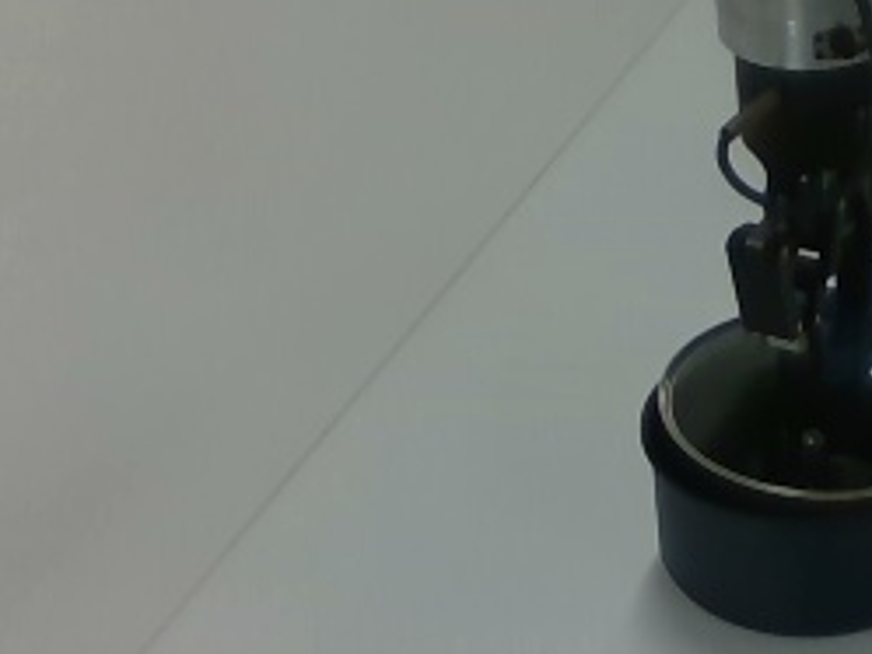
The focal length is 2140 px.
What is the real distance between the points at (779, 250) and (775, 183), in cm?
3.4
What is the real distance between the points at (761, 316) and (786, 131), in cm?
9.3
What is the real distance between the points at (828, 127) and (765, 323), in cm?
10.1
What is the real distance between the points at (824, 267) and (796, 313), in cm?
2.5
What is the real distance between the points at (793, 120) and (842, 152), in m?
0.027
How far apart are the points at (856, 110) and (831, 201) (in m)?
0.055
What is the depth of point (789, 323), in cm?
99.1
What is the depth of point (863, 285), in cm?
106.7
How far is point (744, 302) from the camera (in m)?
0.991
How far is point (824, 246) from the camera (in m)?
0.993
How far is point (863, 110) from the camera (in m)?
0.948
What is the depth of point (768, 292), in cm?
97.5
